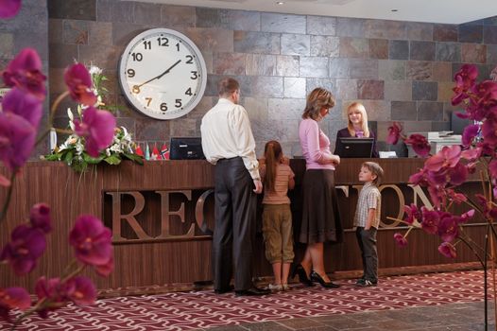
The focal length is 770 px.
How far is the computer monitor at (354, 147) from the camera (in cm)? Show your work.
Endpoints: (335, 147), (374, 148)
True size ≈ 35.0 cm
Size in the image = √((374 − 335)² + (148 − 147)²) = 39 px
Distance = focal length × true size ÷ size in the image = 770 × 35.0 ÷ 39 = 691.0 cm
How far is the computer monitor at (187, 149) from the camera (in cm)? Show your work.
Endpoints: (169, 149), (202, 149)
True size ≈ 27.6 cm
Size in the image = 202 − 169 = 33 px
Distance = focal length × true size ÷ size in the image = 770 × 27.6 ÷ 33 = 644.0 cm
